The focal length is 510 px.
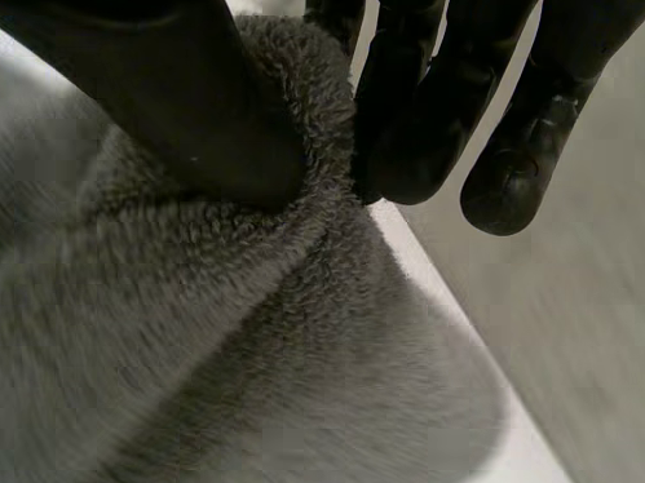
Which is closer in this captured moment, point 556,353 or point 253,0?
point 556,353

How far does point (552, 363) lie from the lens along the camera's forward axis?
55.7 centimetres

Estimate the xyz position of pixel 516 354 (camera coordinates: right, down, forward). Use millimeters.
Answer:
(225, 131, 583)

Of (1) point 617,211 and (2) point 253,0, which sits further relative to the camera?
(2) point 253,0

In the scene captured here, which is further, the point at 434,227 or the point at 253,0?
the point at 253,0

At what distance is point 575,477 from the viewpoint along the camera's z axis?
20.86 inches

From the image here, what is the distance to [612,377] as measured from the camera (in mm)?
521

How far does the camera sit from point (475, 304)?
619mm

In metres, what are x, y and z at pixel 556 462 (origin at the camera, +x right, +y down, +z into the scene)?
(0.252, 0.239, 0.538)

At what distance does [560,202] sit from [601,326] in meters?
0.144

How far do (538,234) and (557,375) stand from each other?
160 millimetres

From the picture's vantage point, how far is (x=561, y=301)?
55.9 centimetres

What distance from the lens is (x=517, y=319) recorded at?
0.586 meters

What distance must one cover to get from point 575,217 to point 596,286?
3.11 inches

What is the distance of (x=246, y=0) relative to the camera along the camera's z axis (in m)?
0.860

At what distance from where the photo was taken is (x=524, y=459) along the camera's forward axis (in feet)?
1.625

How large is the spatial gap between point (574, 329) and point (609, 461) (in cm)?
13.7
